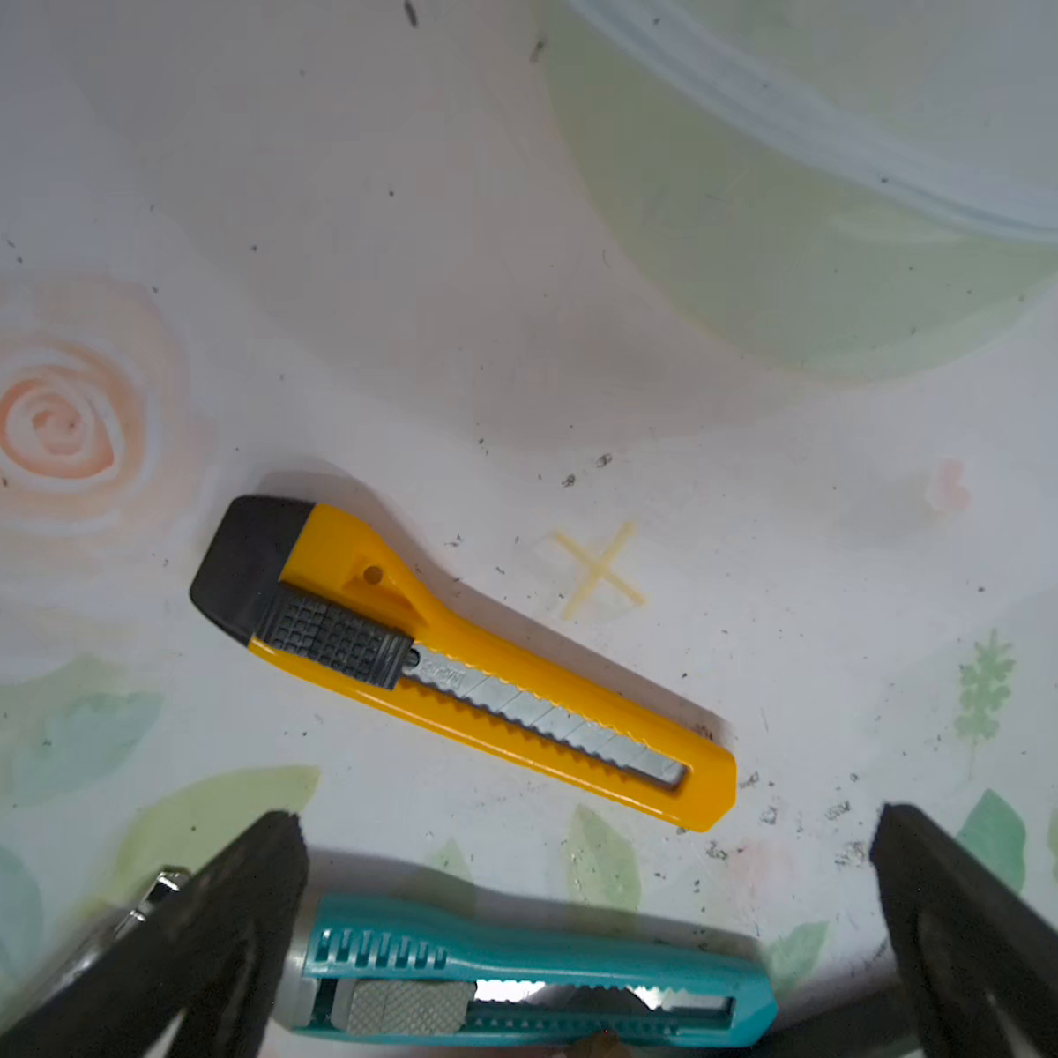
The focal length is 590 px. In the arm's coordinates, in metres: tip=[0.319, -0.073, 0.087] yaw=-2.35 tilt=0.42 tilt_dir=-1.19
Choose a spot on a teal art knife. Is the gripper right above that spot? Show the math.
Teal art knife: at (529, 970)
Where the gripper would land: (553, 687)
Error right in the picture ≈ -0.008 m
Error up in the picture ≈ -0.073 m
Picture right, in the arm's axes = (cos(yaw), sin(yaw)) = (cos(-2.35), sin(-2.35)) = (-0.703, -0.711)
Picture up, in the arm's axes = (-sin(yaw), cos(yaw)) = (0.711, -0.703)
Move = error right × picture right + error up × picture up = -0.008 × (-0.703, -0.711) + (-0.073) × (0.711, -0.703) = (-0.046, 0.057) m
New position = tip + move = (0.319, -0.073) + (-0.046, 0.057) = (0.273, -0.016) m
Distance to move = √((-0.046)² + 0.057²) = 0.073 m
Lined up (within 0.02 m)? 0.073 ≥ 0.02, so no
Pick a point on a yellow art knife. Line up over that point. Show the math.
Yellow art knife: at (490, 680)
Where the gripper would land: (553, 687)
Error right in the picture ≈ -0.017 m
Error up in the picture ≈ 0.003 m
Picture right, in the arm's axes = (cos(yaw), sin(yaw)) = (cos(-2.35), sin(-2.35)) = (-0.703, -0.711)
Picture up, in the arm's axes = (-sin(yaw), cos(yaw)) = (0.711, -0.703)
Move = error right × picture right + error up × picture up = -0.017 × (-0.703, -0.711) + 0.003 × (0.711, -0.703) = (0.014, 0.010) m
New position = tip + move = (0.319, -0.073) + (0.014, 0.010) = (0.333, -0.063) m
Distance to move = √(0.014² + 0.010²) = 0.017 m
Lined up before the move (within 0.02 m)? 0.017 < 0.02, so yes
